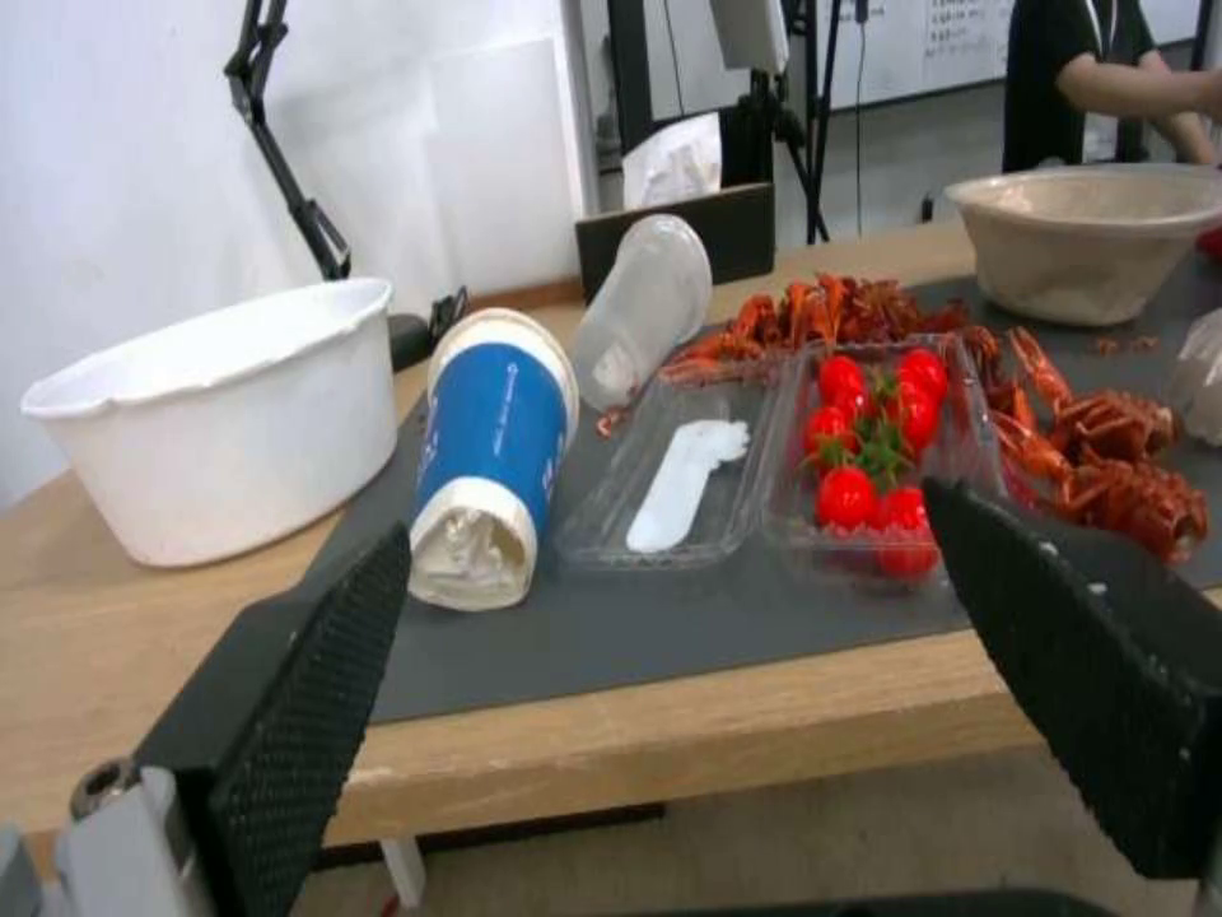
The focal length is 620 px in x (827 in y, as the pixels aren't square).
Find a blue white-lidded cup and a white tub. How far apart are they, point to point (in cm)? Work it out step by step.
Blue white-lidded cup: at (491, 451), depth ≈ 29.8 cm
White tub: at (218, 406), depth ≈ 35.2 cm
Offset in the image plane ≈ 16.9 cm
Depth offset = 35.2 − 29.8 = 5.4 cm
Distance = √(offset in the image plane² + depth offset²) = √(16.9² + 5.4²) = 17.7 cm
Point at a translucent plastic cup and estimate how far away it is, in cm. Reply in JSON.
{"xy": [643, 305], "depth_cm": 49.7}
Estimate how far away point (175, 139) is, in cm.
79.0
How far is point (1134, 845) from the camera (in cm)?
7.2
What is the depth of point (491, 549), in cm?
29.0
